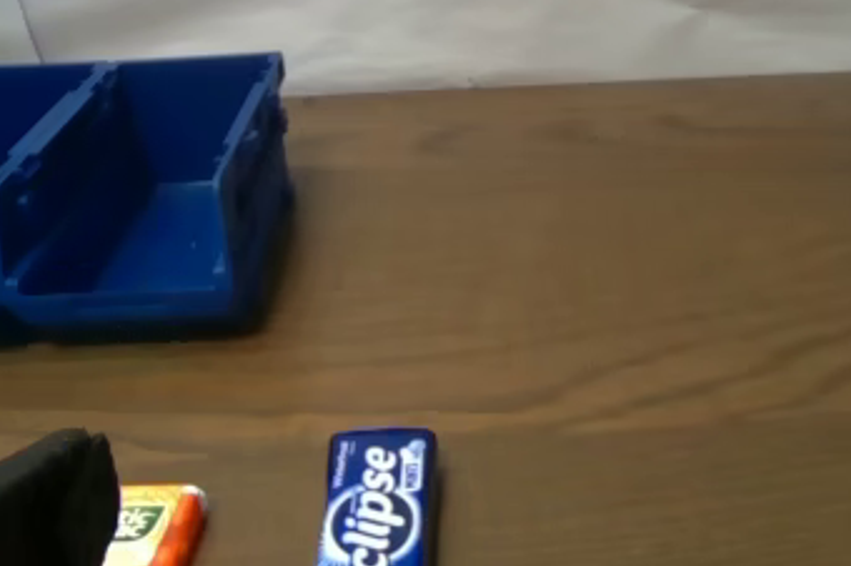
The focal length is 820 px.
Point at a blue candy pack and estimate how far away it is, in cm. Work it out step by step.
Location: (371, 532)
Opposite edges: (324, 529), (429, 529)
Apparent span = 429 - 324 = 105 px
Real span: about 3.4 cm
Distance from the camera = focal length * real span / apparent span = 820 * 3.4 / 105 = 26.6 cm
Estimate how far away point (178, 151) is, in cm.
49.1
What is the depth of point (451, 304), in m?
0.401
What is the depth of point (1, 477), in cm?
7.8
